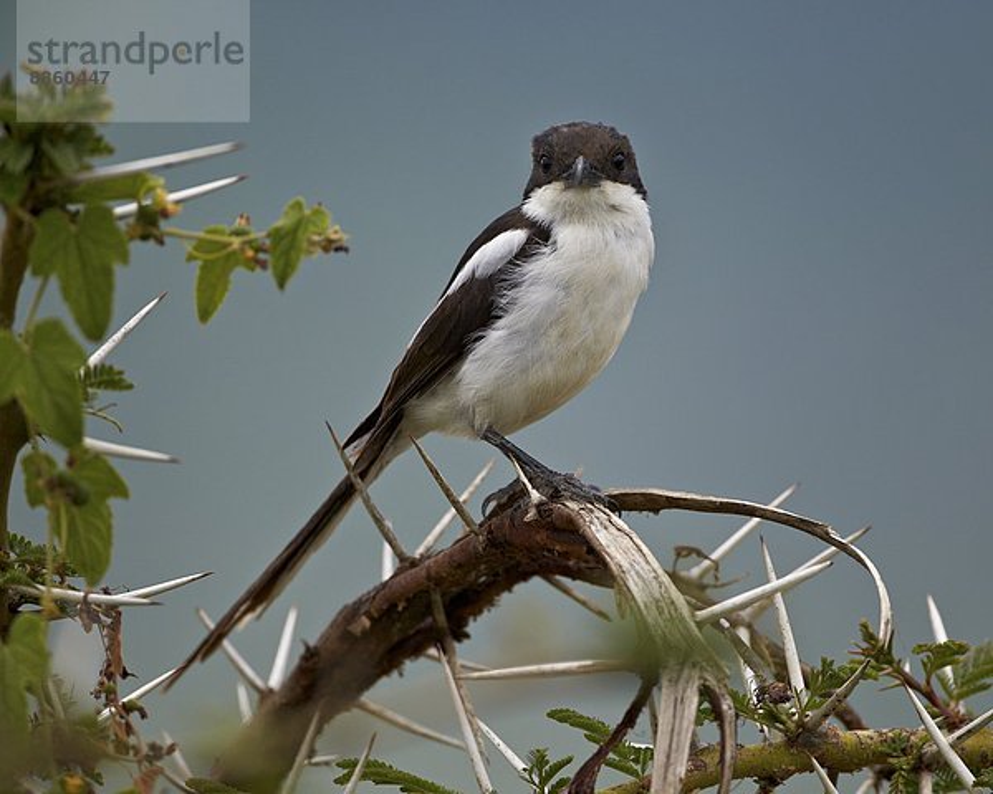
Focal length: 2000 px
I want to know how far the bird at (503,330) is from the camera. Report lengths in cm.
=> 56.7 centimeters.
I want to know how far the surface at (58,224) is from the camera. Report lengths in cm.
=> 30.0 centimeters.
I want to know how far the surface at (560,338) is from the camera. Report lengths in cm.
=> 56.2 centimeters.
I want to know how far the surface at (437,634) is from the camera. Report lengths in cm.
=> 39.1 centimeters.
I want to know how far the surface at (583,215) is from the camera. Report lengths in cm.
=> 58.4 centimeters.
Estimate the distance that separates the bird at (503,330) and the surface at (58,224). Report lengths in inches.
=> 10.9 inches.
